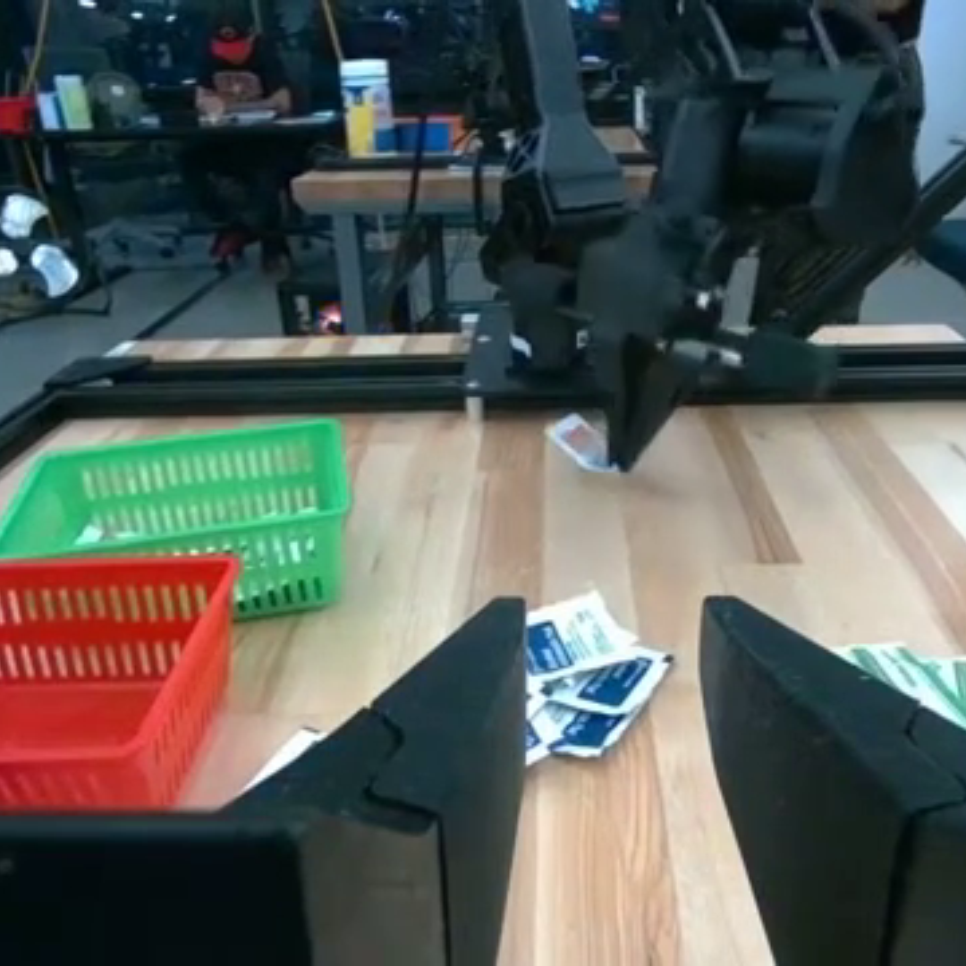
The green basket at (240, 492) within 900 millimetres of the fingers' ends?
Yes.
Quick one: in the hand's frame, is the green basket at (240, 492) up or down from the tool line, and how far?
Down 109 millimetres.
